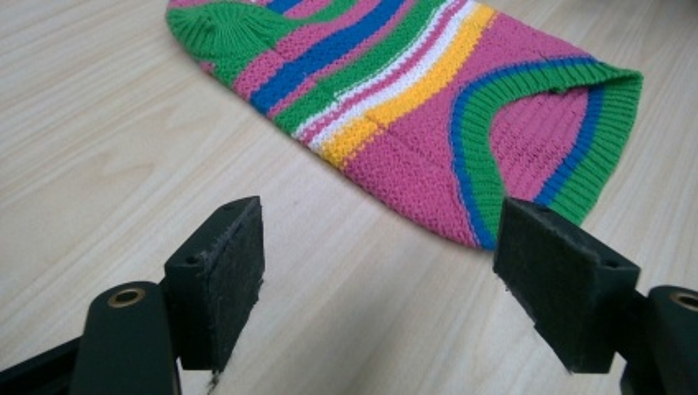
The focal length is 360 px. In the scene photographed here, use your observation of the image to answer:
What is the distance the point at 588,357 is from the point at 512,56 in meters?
0.192

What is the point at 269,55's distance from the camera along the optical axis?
0.196 m

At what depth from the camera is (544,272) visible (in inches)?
3.17

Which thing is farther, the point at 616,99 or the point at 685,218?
the point at 616,99

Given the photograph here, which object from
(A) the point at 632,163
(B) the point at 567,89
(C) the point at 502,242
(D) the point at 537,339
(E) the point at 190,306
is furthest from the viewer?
(B) the point at 567,89

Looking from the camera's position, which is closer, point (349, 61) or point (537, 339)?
point (537, 339)

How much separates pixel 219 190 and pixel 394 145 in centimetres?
8.5

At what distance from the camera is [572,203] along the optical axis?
17.0 centimetres

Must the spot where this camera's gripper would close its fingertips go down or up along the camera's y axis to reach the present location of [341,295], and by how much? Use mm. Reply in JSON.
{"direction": "down", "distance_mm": 33}

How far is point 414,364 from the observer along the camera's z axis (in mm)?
136

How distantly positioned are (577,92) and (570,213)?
86 millimetres

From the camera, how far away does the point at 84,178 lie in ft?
0.541

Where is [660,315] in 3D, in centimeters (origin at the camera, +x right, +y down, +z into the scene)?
(5.1, 1.9, 5.8)

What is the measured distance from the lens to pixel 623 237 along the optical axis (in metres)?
0.167

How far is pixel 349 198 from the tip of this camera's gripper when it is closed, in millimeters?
57

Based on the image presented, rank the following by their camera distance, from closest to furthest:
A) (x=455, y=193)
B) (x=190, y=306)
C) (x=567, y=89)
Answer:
(x=190, y=306), (x=455, y=193), (x=567, y=89)

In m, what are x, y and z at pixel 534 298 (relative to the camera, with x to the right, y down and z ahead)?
(0.044, 0.024, 0.084)

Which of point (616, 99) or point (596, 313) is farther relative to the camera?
point (616, 99)

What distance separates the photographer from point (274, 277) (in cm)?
14.8

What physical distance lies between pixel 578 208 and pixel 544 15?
0.516 feet

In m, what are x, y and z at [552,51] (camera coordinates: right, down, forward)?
(0.123, -0.089, 0.215)

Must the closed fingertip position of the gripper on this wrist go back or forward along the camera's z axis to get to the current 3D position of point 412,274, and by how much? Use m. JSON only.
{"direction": "forward", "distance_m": 0.039}

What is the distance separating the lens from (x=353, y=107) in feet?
0.610

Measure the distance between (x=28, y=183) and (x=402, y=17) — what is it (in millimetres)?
219

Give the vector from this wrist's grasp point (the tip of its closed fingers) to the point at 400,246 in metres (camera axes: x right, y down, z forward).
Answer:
(0.013, 0.014, 0.045)

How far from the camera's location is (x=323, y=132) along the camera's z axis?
0.178 metres
